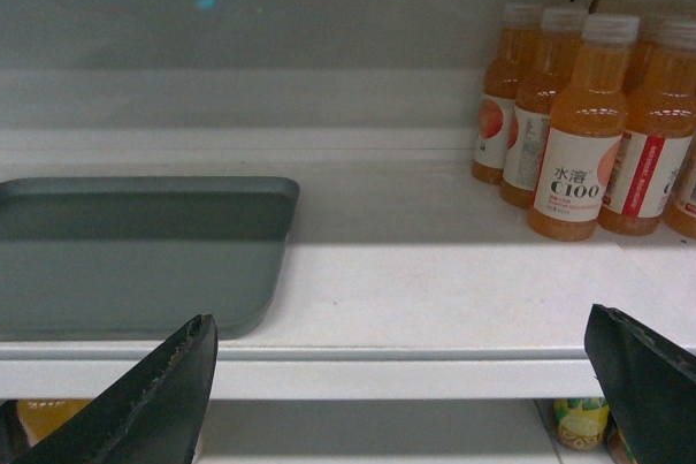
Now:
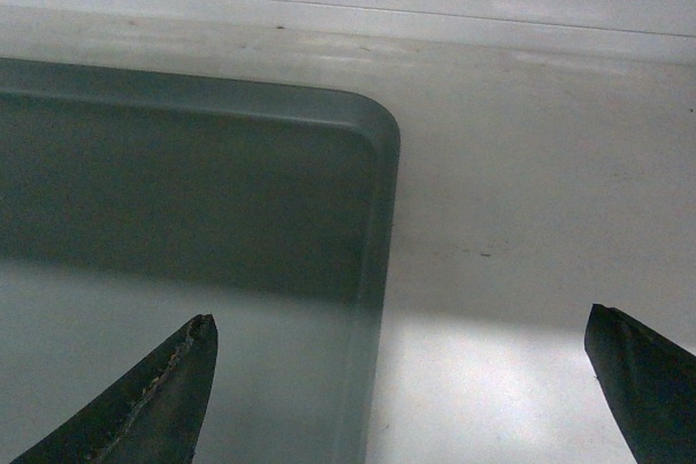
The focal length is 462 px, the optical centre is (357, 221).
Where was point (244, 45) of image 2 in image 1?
[226, 169]
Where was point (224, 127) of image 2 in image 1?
[220, 196]
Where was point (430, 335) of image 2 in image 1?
[311, 248]
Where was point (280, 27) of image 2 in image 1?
[243, 162]
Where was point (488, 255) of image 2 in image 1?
[338, 226]
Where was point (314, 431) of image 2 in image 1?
[264, 268]
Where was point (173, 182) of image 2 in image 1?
[198, 215]
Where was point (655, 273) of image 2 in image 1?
[408, 226]
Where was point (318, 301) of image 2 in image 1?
[265, 240]
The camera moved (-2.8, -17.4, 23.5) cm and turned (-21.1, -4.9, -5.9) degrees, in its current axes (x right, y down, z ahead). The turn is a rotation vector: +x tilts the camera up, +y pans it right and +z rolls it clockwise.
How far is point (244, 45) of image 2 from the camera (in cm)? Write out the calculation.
In image 1: (226, 169)
Lens distortion: small
Corrected for the turn = (226, 169) rotated by (21.1, 4.9, 5.9) degrees = (271, -30)
Parallax in y = -30 - 45 = -75 px
Pixels from centre = -30 - 221 = -251 px
Depth = (focal length * move down - pixels from centre * move ahead) / parallax = (462 * (-17.4) - (-251) * 23.5) / (-75) = (-8038.8 - (-5898.5)) / (-75) = -2140.3 / (-75) = 28.5 cm
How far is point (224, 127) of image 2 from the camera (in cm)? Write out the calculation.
In image 1: (220, 196)
Lens distortion: small
Corrected for the turn = (220, 196) rotated by (21.1, 4.9, 5.9) degrees = (264, 3)
Parallax in y = 3 - 127 = -124 px
Pixels from centre = 3 - 221 = -218 px
Depth = (focal length * move down - pixels from centre * move ahead) / parallax = (462 * (-17.4) - (-218) * 23.5) / (-124) = (-8038.8 - (-5123)) / (-124) = -2915.8 / (-124) = 23.5 cm
